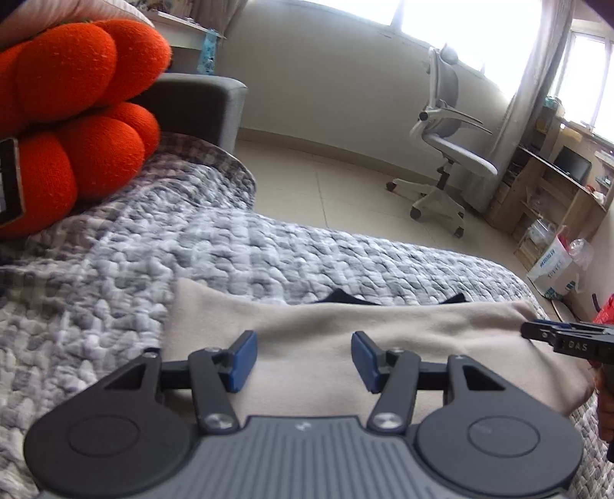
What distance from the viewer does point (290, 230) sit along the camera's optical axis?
0.328 metres

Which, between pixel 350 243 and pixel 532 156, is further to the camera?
pixel 532 156

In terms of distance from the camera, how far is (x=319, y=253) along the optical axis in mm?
299

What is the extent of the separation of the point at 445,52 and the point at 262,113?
4.175 ft

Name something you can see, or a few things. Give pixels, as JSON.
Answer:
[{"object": "beige fleece garment", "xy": [345, 330]}]

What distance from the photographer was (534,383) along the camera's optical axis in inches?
7.54

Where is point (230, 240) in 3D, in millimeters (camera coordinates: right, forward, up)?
(-68, 262, 28)

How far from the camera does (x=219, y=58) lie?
1.463m

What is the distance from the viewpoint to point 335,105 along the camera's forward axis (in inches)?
68.47

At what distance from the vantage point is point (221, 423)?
0.059 metres

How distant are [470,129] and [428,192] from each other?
0.760 m

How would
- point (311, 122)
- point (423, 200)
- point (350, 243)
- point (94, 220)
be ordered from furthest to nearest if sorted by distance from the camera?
1. point (311, 122)
2. point (423, 200)
3. point (350, 243)
4. point (94, 220)

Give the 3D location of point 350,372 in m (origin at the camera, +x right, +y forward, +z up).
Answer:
(0.029, 0.167, -0.063)

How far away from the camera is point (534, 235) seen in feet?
4.842

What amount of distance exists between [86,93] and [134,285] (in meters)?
0.220

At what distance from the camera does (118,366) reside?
14.5cm

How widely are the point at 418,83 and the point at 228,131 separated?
182.2cm

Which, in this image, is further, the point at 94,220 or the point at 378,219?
the point at 378,219
